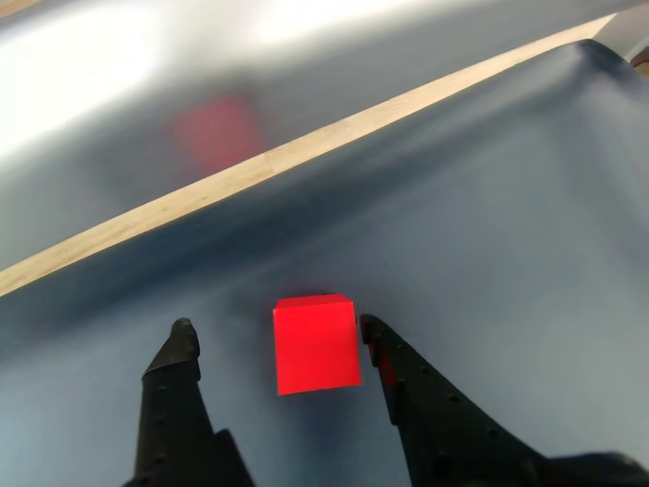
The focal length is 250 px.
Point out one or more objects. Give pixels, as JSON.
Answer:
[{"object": "red cube", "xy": [316, 343]}]

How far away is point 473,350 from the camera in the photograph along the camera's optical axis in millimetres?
135

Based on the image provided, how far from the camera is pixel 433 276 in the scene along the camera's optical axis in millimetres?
138

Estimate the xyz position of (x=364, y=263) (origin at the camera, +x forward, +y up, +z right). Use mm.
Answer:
(137, -11, 26)

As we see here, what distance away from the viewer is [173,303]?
0.131 metres

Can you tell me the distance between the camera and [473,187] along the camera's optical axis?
14.1cm

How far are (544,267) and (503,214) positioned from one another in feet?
0.121

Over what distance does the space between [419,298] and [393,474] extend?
0.093 metres

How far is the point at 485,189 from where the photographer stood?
141 mm

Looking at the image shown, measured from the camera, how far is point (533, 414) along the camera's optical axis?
0.439 ft

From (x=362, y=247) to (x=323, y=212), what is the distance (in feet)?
0.094

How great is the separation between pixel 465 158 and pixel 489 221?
0.038 metres

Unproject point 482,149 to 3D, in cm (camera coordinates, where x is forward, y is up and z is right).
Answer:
(14.2, 5.3, 9.4)

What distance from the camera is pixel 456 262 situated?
0.138 meters

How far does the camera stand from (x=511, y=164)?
5.60 inches
